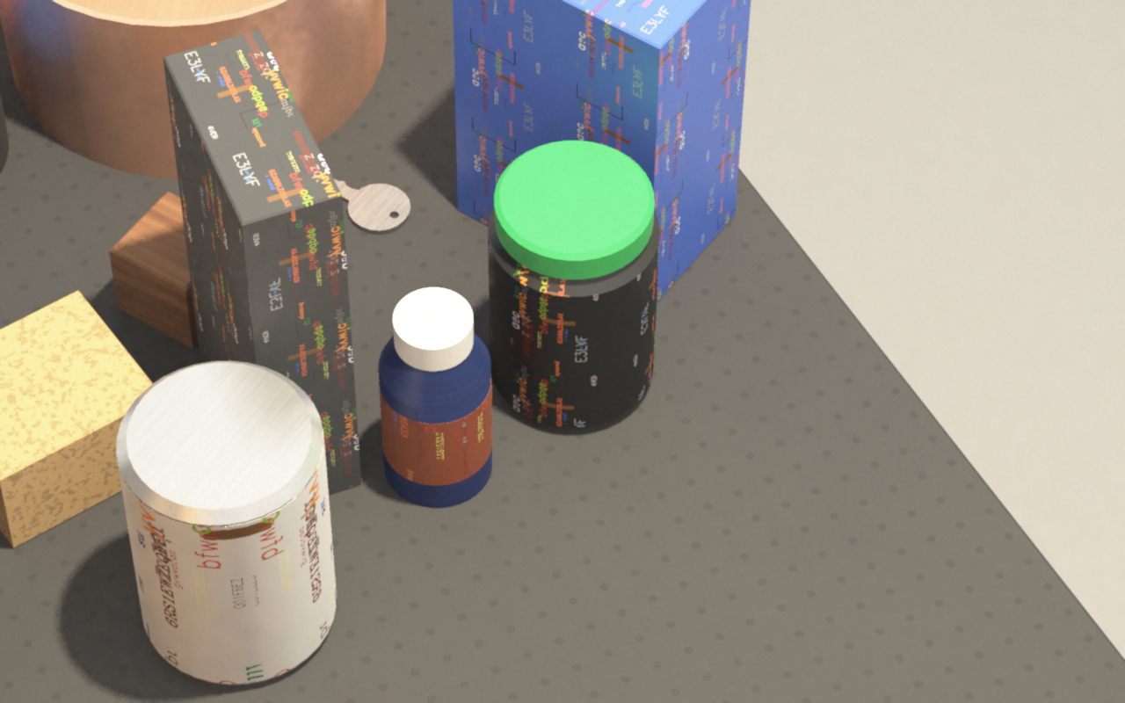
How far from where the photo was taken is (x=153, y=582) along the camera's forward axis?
3.962 feet

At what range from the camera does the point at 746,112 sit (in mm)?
2393

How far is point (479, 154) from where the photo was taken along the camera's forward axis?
1.36 m

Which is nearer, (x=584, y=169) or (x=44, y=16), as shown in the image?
(x=584, y=169)

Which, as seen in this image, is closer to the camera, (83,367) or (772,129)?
(83,367)

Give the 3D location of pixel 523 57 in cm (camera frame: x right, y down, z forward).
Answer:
(-1.5, -11.5, 129.6)

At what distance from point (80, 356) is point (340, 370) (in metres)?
0.11

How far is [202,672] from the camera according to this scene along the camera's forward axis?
123.8cm

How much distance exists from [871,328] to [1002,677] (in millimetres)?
1027

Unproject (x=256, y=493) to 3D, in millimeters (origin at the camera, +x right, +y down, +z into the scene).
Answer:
(-108, 50, 1165)

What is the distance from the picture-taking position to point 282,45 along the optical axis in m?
1.36

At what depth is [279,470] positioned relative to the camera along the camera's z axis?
117.2 centimetres

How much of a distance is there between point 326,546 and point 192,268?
143 mm

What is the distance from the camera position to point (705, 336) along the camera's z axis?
1.35 metres

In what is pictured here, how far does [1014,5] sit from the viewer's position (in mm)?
2463

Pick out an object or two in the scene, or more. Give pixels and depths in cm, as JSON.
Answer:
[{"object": "jar", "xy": [572, 284], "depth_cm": 125.3}, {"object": "box", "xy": [264, 233], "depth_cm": 117.0}]

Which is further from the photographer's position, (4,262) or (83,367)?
(4,262)

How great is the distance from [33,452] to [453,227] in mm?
223
